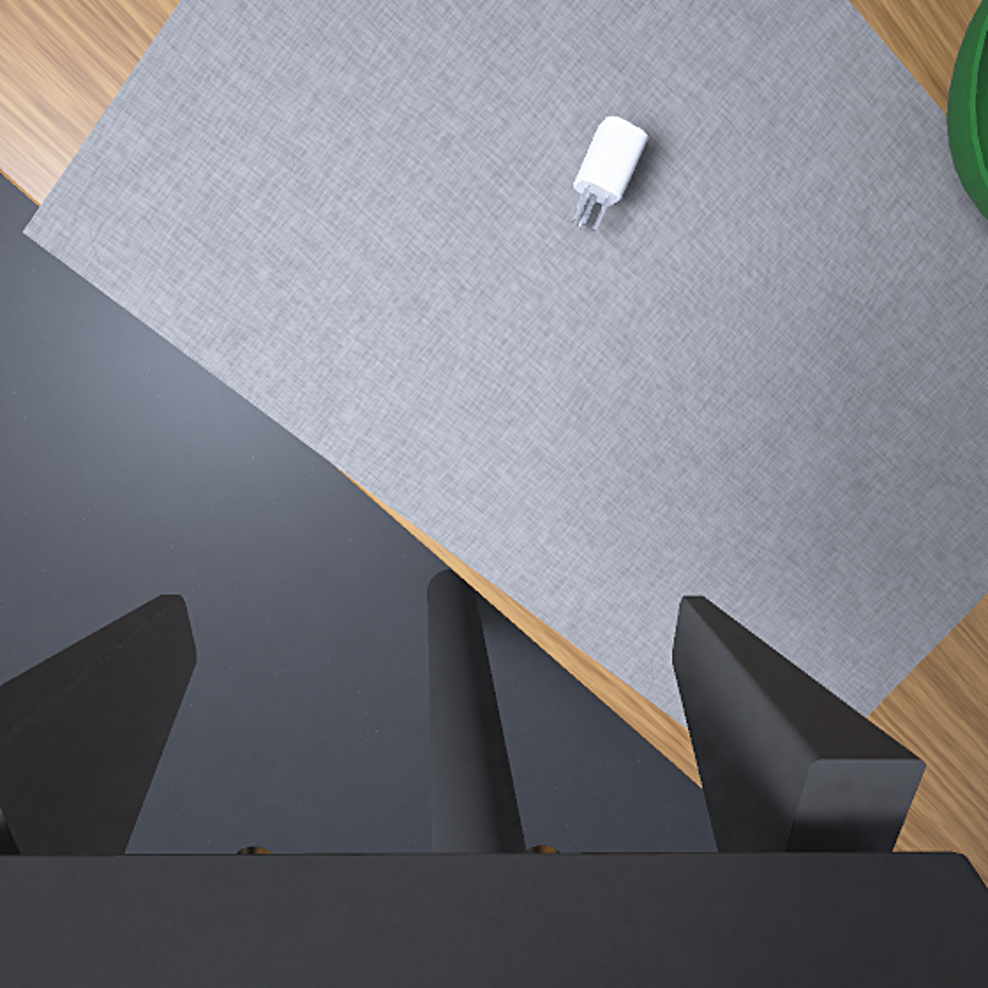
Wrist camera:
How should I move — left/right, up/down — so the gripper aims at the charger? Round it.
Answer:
right 0.07 meters, then up 0.08 meters
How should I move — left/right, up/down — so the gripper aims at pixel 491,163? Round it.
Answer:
right 0.01 meters, then up 0.08 meters
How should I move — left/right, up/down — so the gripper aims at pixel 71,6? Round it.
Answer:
left 0.20 meters, then up 0.15 meters
